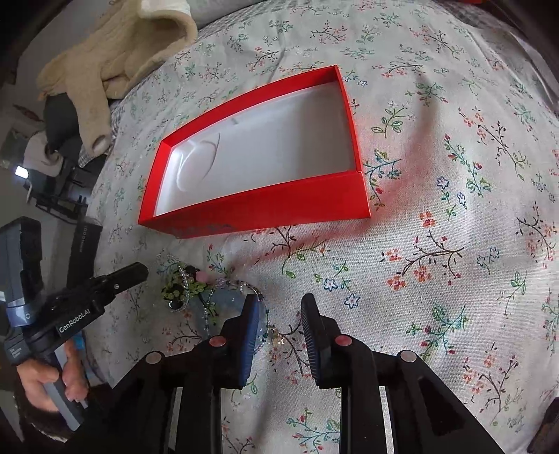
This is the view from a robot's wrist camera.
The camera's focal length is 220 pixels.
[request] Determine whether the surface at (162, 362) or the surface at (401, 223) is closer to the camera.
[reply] the surface at (162, 362)
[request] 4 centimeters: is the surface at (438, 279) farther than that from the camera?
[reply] yes
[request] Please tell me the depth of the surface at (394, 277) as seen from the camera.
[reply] roughly 12.2 centimeters
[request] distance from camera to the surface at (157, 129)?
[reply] roughly 29.5 centimeters
